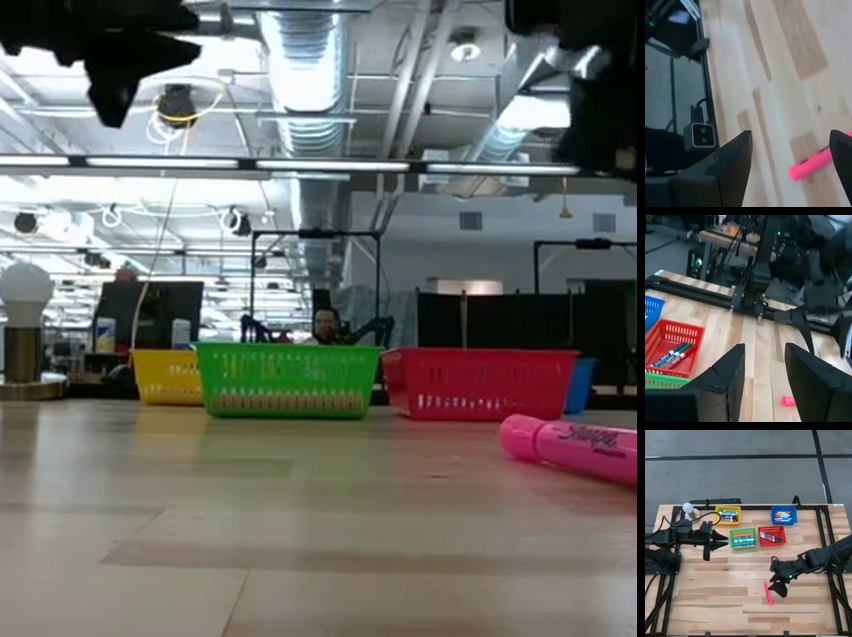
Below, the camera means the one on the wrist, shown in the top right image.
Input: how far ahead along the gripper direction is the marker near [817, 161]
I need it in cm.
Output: 9.0 cm
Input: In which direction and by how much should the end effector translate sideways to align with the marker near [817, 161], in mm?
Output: right: 42 mm
